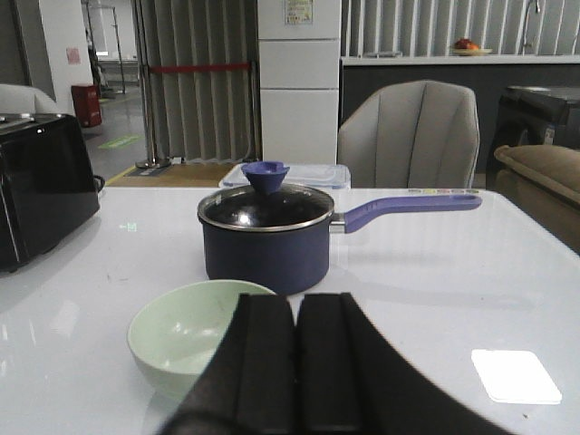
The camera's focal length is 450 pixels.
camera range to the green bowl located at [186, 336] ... 0.461 m
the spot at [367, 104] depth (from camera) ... 1.597 m
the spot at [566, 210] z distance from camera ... 1.288 m
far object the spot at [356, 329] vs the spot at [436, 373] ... the spot at [436, 373]
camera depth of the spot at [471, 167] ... 1.377 m
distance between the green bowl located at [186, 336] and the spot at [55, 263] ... 0.274 m
